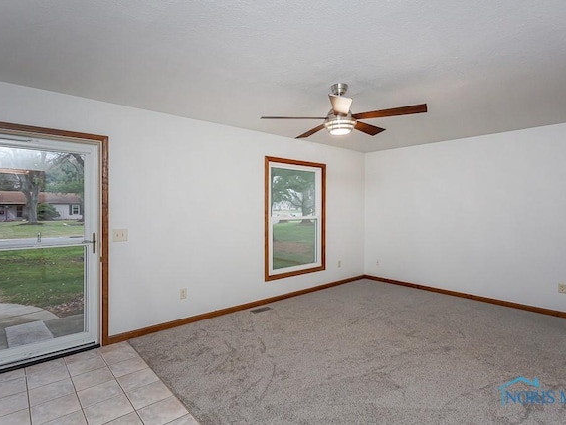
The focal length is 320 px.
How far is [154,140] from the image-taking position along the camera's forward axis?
3464 millimetres

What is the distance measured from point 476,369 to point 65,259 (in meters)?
3.78

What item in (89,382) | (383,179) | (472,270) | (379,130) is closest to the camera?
(89,382)

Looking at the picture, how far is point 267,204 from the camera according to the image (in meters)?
4.48

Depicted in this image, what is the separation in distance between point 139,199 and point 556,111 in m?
4.56

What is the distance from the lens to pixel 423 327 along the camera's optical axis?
138 inches

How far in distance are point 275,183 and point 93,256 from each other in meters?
2.53

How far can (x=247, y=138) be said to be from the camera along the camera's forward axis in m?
4.25

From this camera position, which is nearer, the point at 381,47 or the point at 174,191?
the point at 381,47

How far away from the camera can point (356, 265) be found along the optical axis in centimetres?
588

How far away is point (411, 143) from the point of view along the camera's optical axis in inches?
199

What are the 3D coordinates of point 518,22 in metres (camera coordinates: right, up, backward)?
(1.33, 1.07, -1.77)

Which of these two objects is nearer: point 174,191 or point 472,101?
point 472,101

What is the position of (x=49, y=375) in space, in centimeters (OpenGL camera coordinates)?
(-189, -132, -260)

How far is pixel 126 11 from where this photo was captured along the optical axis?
1717 millimetres

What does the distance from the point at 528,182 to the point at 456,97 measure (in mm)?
2122

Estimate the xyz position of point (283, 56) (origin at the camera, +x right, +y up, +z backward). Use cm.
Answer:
(0, 107, -219)

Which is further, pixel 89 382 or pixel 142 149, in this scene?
pixel 142 149

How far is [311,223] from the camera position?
17.3 ft

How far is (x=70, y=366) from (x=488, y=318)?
4400 millimetres

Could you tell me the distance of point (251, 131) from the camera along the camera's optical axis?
14.1 ft

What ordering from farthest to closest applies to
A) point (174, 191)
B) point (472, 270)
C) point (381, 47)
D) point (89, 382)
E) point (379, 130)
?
point (472, 270), point (174, 191), point (379, 130), point (89, 382), point (381, 47)

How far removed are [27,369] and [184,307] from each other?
1.43 meters
